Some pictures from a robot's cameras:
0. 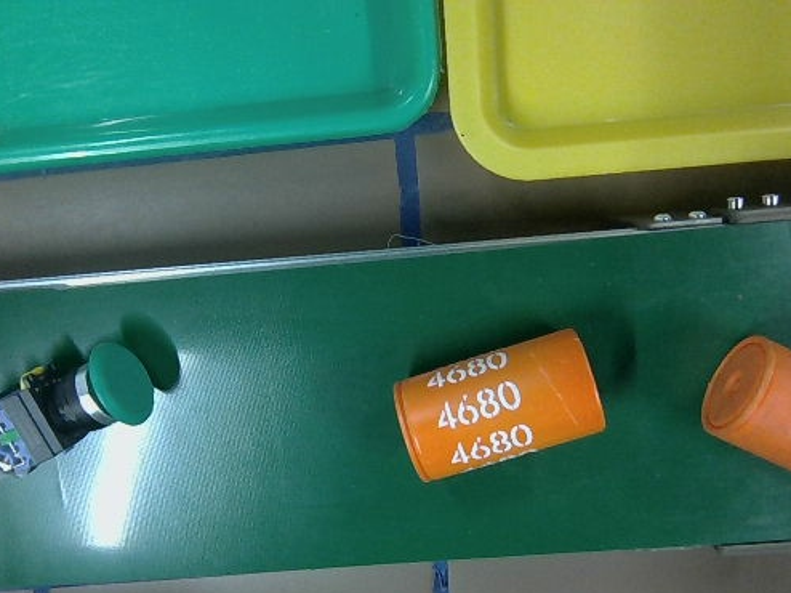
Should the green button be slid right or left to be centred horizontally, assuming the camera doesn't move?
Right.

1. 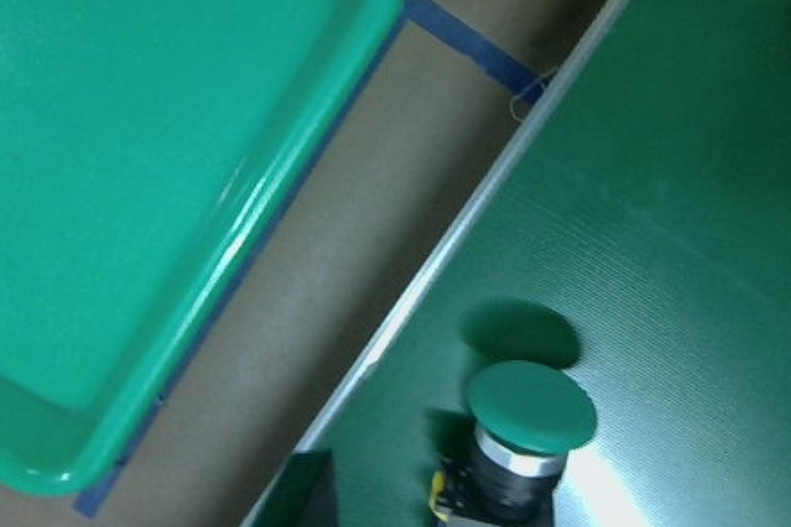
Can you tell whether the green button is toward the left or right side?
Right.

